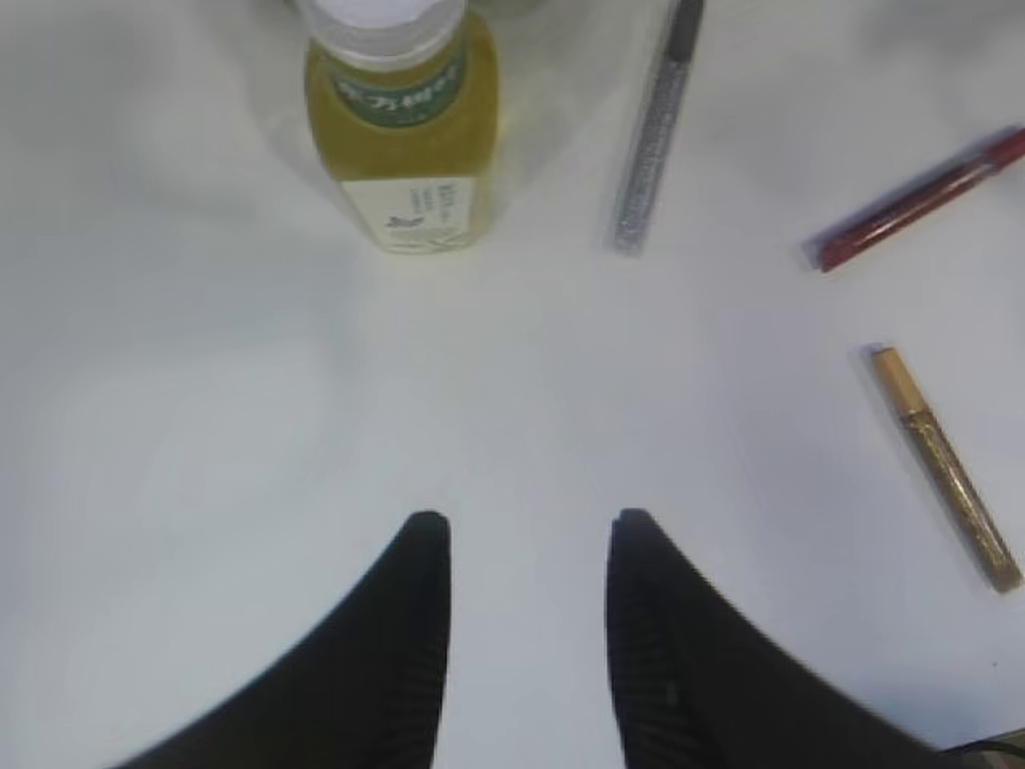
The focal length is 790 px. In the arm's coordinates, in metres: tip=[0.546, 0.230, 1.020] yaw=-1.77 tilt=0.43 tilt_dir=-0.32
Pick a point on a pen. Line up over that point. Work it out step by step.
Pen: pixel (937, 455)
Going straight down, the gripper lands at: (489, 456)
Gap right in the picture: about 0.210 m
Gap up in the picture: about 0.003 m
Picture right, in the arm's axes = (cos(yaw), sin(yaw)) = (cos(-1.77), sin(-1.77)) = (-0.198, -0.980)
Picture up, in the arm's axes = (-sin(yaw), cos(yaw)) = (0.980, -0.198)
Move = gap right * picture right + gap up * picture up = 0.210 * (-0.198, -0.980) + 0.003 * (0.980, -0.198) = (-0.039, -0.206) m
New position = tip + move = (0.546, 0.230) + (-0.039, -0.206) = (0.507, 0.024) m
Length of the move = sqrt((-0.039)^2 + (-0.206)^2) = 0.210 m
Already lined up (within 0.02 m)? 0.210 >= 0.02, so no
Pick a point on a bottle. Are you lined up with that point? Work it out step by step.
Bottle: pixel (401, 71)
Going straight down, the gripper lands at: (489, 456)
Gap right in the picture: about -0.028 m
Gap up in the picture: about 0.107 m
Picture right, in the arm's axes = (cos(yaw), sin(yaw)) = (cos(-1.77), sin(-1.77)) = (-0.198, -0.980)
Picture up, in the arm's axes = (-sin(yaw), cos(yaw)) = (0.980, -0.198)
Move = gap right * picture right + gap up * picture up = -0.028 * (-0.198, -0.980) + 0.107 * (0.980, -0.198) = (0.110, 0.006) m
New position = tip + move = (0.546, 0.230) + (0.110, 0.006) = (0.656, 0.236) m
Length of the move = sqrt(0.110^2 + 0.006^2) = 0.110 m
Lined up (within 0.02 m)? 0.110 >= 0.02, so no
